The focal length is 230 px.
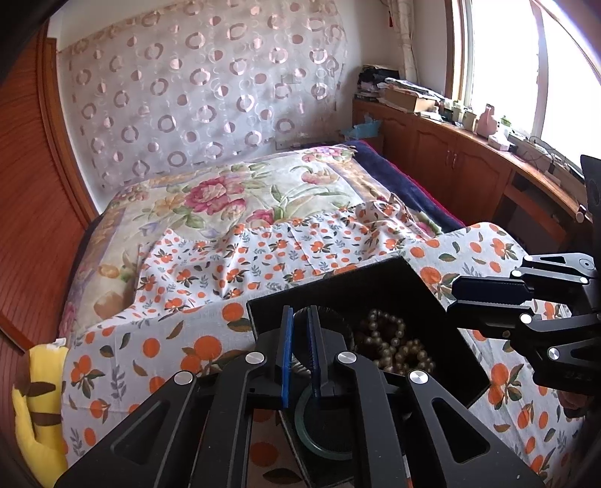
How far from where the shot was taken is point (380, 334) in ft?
0.57

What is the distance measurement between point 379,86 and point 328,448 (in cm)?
210.2

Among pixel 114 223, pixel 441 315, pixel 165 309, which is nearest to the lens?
pixel 441 315

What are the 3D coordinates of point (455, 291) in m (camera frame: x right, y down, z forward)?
(0.105, 0.024, 0.130)

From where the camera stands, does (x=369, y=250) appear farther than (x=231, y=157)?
No

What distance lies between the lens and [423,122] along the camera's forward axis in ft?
3.86

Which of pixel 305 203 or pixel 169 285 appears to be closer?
pixel 169 285

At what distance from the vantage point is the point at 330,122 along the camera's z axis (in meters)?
1.80

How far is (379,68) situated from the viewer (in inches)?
54.06

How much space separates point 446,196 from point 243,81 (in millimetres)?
1676

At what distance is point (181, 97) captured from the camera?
1.26 m

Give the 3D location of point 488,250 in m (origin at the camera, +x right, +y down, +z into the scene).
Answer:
(0.276, -0.008, 0.254)

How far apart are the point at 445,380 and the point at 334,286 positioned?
12.0 centimetres

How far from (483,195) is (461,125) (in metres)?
0.60

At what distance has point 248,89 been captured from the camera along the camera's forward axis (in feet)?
4.67

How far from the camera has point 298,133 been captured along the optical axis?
1.80 meters

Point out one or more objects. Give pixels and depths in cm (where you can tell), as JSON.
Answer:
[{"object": "silver bangle", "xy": [338, 319]}, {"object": "black jewelry box", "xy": [379, 274], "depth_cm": 17.6}, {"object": "green bangle", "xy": [323, 424]}, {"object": "yellow plush toy", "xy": [41, 405]}, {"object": "floral quilt", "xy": [244, 191], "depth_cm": 90.9}, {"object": "wooden cabinet", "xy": [470, 161], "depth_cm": 97.0}]

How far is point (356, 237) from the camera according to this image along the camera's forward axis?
0.66 m
